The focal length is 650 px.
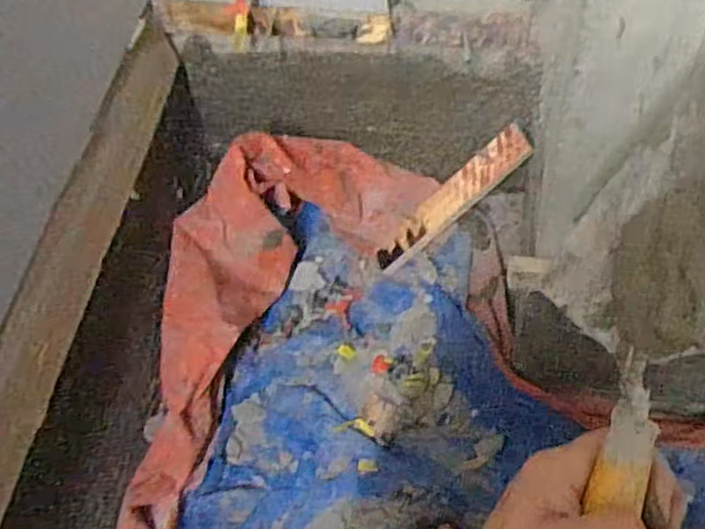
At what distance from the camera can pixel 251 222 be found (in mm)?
903

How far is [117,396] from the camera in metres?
0.791

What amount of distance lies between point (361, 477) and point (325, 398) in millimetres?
122

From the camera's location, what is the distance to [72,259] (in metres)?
0.709

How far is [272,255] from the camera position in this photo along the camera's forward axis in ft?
3.057

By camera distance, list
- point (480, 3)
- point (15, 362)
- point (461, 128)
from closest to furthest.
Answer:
point (15, 362) → point (480, 3) → point (461, 128)

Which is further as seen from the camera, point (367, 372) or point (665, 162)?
point (367, 372)

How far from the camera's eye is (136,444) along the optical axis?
832mm

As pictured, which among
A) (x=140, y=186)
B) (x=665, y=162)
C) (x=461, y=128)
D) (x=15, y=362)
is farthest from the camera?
(x=461, y=128)

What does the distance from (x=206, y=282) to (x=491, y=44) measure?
485 millimetres

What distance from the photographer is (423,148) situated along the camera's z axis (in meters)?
0.958

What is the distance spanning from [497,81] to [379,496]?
1.857 feet

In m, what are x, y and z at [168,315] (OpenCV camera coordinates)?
(-0.236, 0.070, 0.897)

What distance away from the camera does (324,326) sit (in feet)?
3.176

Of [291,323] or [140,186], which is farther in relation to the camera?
[291,323]

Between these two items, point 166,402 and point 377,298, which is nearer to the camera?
point 166,402

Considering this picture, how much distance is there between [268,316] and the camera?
96.5 cm

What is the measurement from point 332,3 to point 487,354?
486 millimetres

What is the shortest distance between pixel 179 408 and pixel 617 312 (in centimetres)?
66.1

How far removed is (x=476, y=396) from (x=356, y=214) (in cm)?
33.7

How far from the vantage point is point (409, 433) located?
88.1cm

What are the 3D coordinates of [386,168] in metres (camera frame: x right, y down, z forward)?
(0.057, -0.143, 0.991)

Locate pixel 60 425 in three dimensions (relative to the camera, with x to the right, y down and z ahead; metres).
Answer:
(-0.293, 0.167, 0.707)
